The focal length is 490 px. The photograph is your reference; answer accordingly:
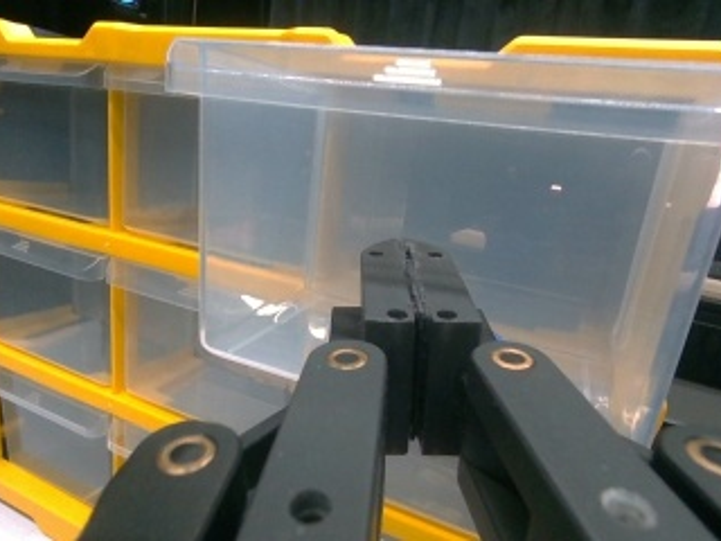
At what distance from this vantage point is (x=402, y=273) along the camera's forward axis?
0.349 feet

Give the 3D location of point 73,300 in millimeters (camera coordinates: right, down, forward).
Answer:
(-167, 18, 284)

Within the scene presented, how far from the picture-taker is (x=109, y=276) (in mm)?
253

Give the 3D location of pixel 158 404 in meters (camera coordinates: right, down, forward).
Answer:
(-0.110, 0.073, 0.268)

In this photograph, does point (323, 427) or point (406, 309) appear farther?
point (406, 309)

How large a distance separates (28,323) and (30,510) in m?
0.128

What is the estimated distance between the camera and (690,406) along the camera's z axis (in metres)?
1.363

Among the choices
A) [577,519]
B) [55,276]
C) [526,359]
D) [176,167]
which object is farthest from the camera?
[55,276]

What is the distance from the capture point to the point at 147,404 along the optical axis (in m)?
0.272

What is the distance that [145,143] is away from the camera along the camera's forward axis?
0.241 metres

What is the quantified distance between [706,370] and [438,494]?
4.961ft

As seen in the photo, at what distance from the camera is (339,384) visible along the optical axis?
0.224ft

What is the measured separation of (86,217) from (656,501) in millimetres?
290

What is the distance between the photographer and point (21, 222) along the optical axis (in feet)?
0.922

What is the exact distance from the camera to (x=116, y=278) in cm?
25.2

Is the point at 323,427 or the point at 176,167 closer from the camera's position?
the point at 323,427

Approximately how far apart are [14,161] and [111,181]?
0.349 ft

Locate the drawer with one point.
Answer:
[472, 204]
